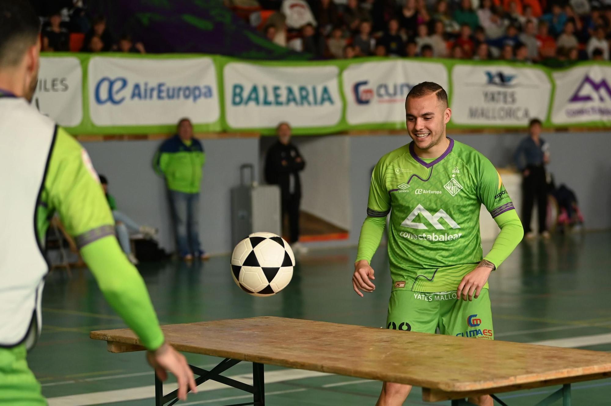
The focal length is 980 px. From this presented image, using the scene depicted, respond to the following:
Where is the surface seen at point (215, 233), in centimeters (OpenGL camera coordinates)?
(-179, -61, -1944)

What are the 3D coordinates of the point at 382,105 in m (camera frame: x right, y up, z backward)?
(1.65, 2.11, -21.11)

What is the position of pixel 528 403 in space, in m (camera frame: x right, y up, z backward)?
(1.65, -1.48, -7.24)

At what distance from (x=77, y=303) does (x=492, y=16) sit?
16.9 meters

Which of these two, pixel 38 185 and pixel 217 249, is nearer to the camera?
pixel 38 185

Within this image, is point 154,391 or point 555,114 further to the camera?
point 555,114

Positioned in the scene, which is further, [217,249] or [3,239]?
[217,249]

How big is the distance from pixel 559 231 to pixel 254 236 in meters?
18.0

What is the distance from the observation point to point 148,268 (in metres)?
17.1

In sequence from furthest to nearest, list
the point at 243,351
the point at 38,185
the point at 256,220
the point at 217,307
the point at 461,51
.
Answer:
the point at 461,51
the point at 256,220
the point at 217,307
the point at 243,351
the point at 38,185

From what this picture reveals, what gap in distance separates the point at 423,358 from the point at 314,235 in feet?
54.5

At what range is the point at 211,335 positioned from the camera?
527 cm

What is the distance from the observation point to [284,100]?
20.0 m

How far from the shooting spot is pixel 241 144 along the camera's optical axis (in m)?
19.8

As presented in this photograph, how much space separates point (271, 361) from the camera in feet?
14.4

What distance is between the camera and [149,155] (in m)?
18.7

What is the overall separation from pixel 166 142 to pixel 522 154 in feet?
28.9

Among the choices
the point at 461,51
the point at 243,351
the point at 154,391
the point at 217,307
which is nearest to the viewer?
the point at 243,351

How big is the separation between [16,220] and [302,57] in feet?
58.6

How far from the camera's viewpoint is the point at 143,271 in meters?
16.5

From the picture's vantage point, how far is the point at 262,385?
6.00 metres

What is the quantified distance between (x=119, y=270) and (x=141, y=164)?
1595cm

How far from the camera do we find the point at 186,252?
60.9 feet
